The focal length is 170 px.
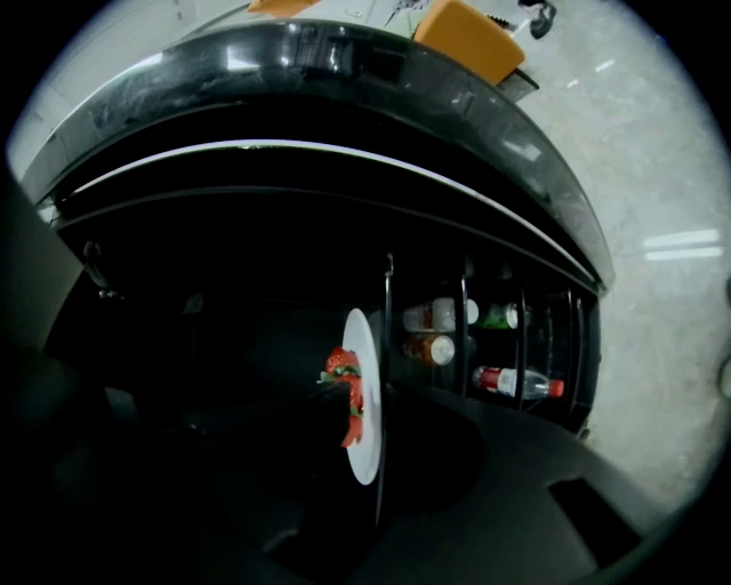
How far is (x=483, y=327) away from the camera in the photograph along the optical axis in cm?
38.5

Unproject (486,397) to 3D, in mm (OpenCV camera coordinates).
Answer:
(323, 283, 373)

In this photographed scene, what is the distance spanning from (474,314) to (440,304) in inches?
2.33

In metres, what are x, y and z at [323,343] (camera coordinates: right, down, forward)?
(-0.084, 0.098, 0.323)

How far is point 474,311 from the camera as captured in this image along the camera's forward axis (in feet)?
0.80

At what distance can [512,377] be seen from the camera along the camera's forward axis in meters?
0.29

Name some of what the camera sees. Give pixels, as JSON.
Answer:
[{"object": "clear bottle", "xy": [535, 386]}]

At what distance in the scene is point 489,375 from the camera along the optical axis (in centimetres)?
35.3

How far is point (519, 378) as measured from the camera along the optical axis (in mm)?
176

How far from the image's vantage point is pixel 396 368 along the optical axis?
0.36m

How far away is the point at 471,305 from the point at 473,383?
296mm

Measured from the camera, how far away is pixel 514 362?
333mm

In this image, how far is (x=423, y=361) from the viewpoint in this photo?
31.5cm

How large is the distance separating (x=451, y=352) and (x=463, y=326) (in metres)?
0.20
